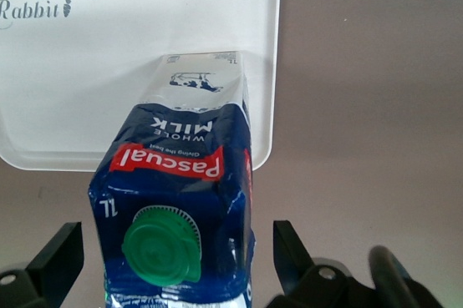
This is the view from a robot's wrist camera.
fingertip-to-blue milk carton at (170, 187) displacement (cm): 0 left / 3 up / 2 back
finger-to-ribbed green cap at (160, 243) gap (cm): 4
